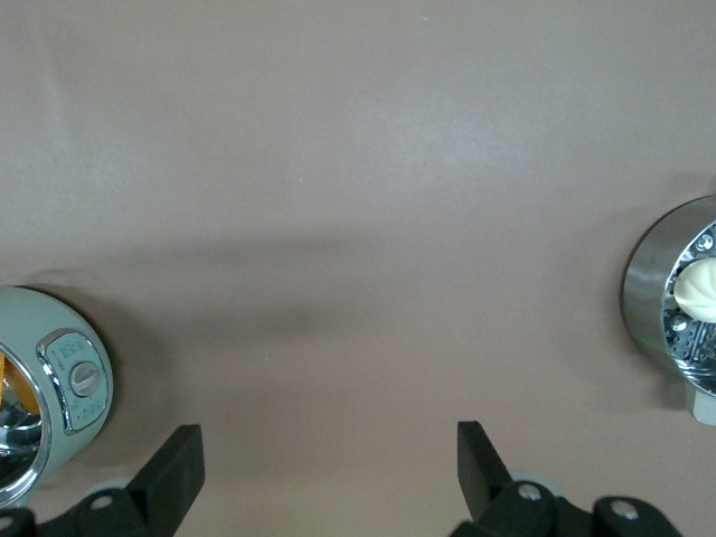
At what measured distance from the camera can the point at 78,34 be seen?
1.661 ft

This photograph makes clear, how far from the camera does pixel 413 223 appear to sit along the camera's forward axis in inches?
21.25

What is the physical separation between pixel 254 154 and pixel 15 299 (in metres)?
0.333

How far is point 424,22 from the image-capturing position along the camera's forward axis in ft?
1.618

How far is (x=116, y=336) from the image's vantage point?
0.581 metres

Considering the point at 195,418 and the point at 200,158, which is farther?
the point at 195,418

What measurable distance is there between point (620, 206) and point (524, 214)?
11.8 cm

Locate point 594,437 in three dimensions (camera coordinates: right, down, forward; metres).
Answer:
(0.323, 0.232, 0.592)

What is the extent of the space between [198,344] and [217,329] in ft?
0.113

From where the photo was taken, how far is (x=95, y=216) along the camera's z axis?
550mm

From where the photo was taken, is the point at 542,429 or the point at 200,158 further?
the point at 542,429

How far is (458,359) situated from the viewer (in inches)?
22.62

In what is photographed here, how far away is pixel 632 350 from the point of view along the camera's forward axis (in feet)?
1.856

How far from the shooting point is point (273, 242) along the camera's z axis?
1.804 ft

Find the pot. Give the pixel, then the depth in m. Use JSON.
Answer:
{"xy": [658, 285], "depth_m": 0.491}

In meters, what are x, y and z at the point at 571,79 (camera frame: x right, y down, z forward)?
(0.245, -0.222, 0.501)

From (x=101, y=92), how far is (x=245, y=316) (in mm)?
324

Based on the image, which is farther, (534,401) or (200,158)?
(534,401)
